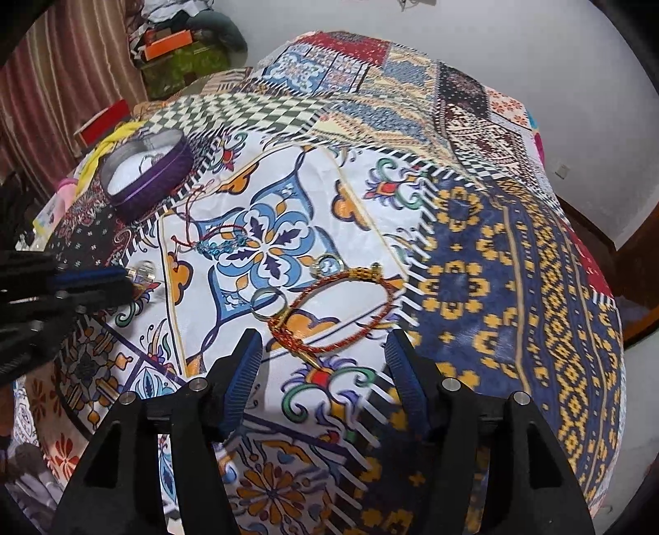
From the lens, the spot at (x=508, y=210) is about 0.147 m away.
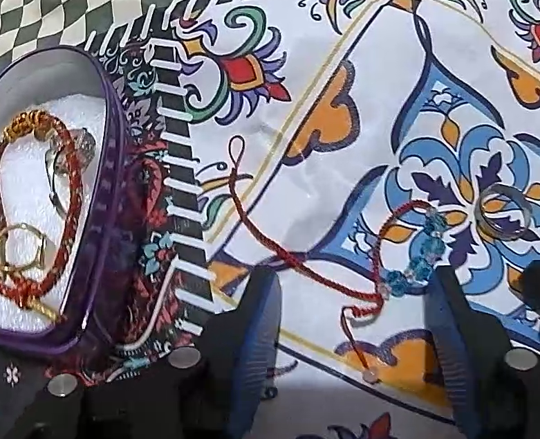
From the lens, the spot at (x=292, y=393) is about 0.111 m away.
